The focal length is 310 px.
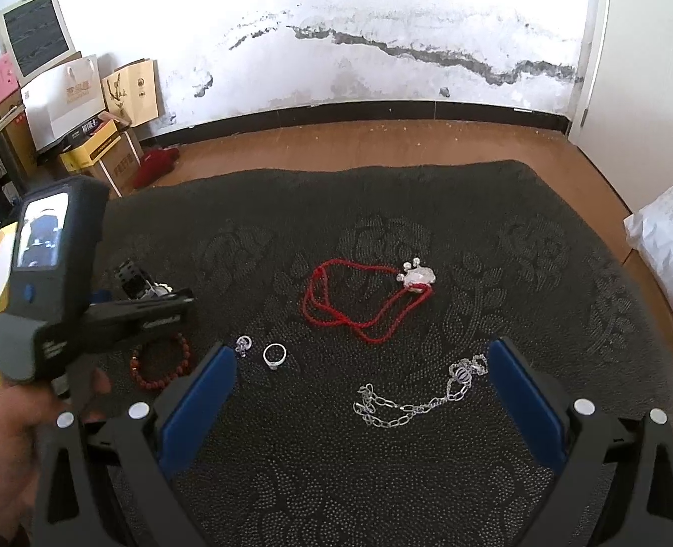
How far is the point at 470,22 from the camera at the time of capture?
0.94 metres

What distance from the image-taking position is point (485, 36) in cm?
97.5

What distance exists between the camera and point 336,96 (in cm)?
131.5

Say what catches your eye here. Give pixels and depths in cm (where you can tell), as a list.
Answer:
- red cord necklace [361, 300]
- silver chain [419, 409]
- door [660, 30]
- stained white wall [361, 41]: 108.7 cm
- dark patterned carpet [361, 506]: 15.9 cm

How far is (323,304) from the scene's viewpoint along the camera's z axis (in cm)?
26.0

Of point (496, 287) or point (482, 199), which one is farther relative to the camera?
point (482, 199)

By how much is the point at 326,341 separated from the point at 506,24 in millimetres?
1582

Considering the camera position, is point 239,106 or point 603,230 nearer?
point 603,230

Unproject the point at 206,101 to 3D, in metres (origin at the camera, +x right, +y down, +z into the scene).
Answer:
(-0.704, -0.884, 1.322)

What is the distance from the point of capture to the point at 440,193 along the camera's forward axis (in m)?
0.33

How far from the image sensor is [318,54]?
45.10 inches

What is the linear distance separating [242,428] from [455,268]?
22.7 centimetres

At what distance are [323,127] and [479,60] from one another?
0.86 meters

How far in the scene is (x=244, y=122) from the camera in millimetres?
1429

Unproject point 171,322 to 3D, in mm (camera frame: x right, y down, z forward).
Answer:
(-113, 34, 186)

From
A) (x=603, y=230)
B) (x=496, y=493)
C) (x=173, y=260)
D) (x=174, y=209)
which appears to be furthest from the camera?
(x=603, y=230)

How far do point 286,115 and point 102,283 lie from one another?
53.44 inches

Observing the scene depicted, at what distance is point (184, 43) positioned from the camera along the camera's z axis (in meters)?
1.05
